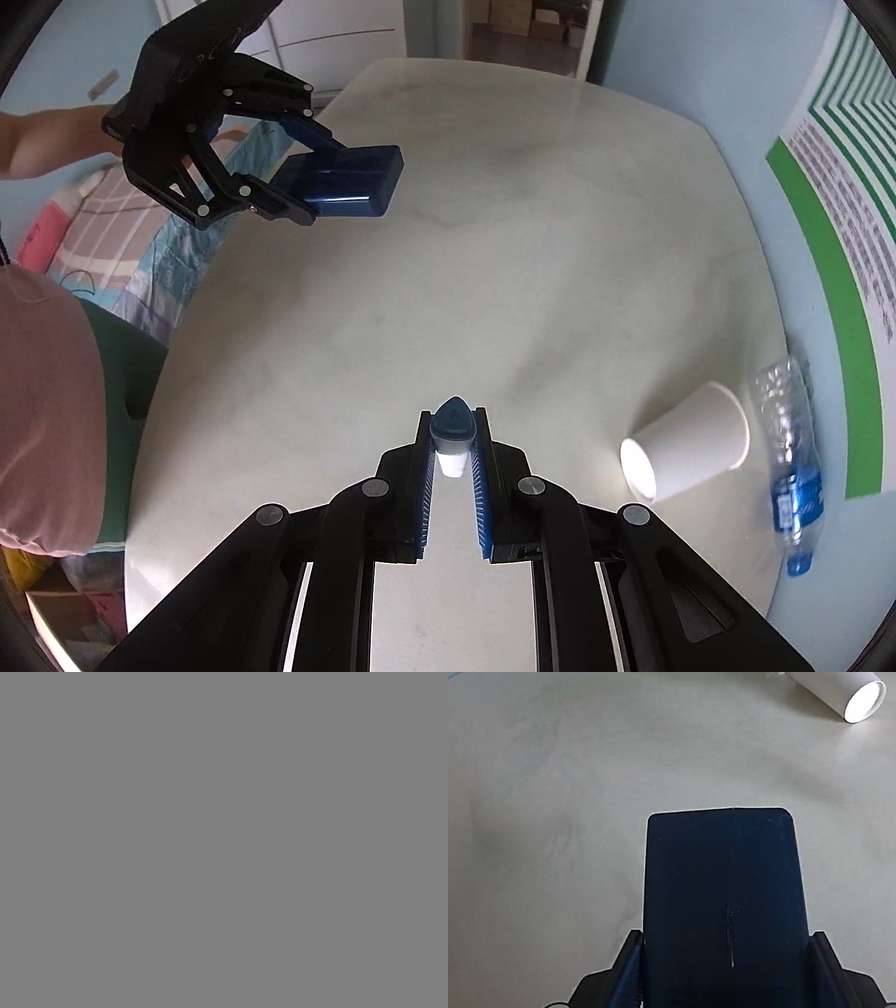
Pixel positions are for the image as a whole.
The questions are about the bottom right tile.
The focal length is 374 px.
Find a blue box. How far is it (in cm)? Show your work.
Pixel: (727, 937)
Opposite edges: (643, 953), (810, 946)
Apparent span = sqrt((810 - 643)^2 + (953 - 946)^2) = 167 px
Real span: about 5.1 cm
Depth = focal length * real span / apparent span = 374 * 5.1 / 167 = 11.4 cm
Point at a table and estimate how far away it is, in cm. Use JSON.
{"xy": [545, 841], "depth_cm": 27.0}
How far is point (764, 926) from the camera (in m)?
0.113
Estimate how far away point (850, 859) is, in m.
0.253
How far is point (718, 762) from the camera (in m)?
0.307
